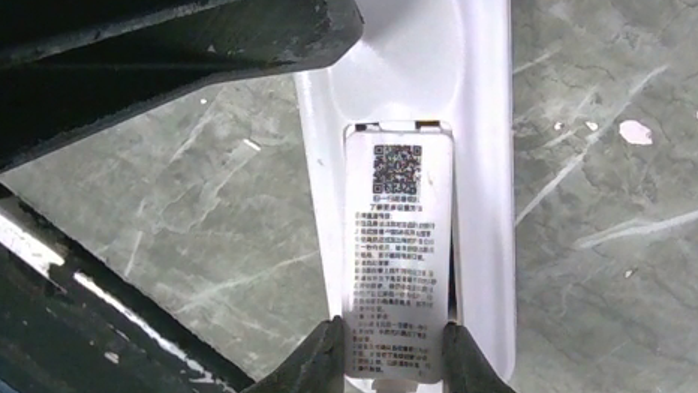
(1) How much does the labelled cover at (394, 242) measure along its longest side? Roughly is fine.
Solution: 6 cm
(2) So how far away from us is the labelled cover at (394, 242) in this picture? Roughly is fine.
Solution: 14 cm
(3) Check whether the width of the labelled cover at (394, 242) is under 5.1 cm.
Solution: yes
